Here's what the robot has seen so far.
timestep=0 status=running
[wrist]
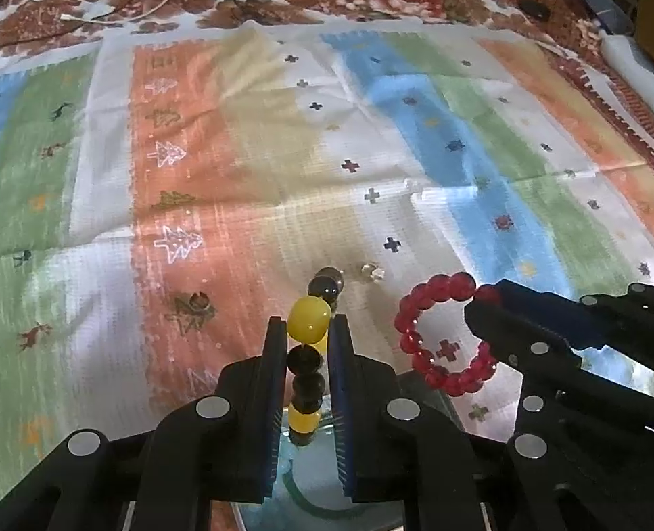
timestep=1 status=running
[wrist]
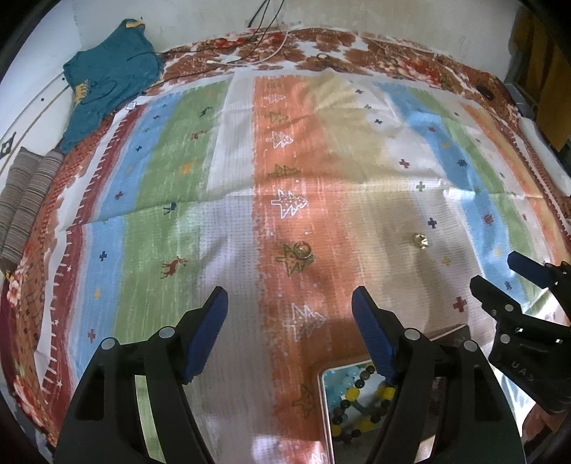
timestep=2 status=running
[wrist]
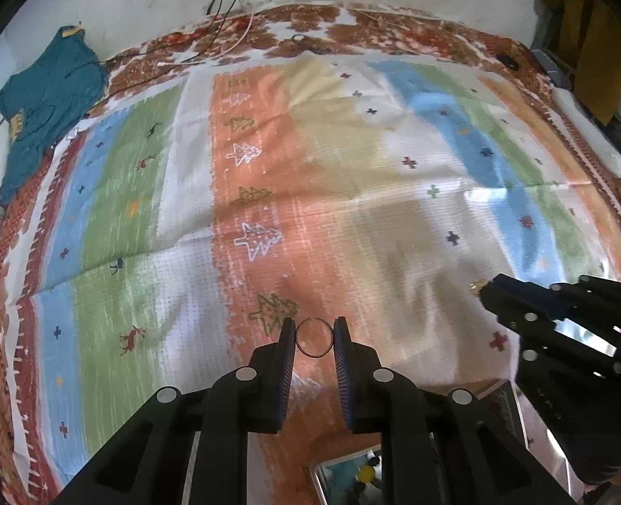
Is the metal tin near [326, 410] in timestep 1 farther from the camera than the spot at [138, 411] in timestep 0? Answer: No.
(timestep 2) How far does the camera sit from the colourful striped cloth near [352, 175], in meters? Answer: Approx. 0.267 m.
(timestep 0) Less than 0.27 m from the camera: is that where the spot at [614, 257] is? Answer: No.
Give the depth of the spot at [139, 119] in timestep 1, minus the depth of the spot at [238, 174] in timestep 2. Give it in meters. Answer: 0.102 m.
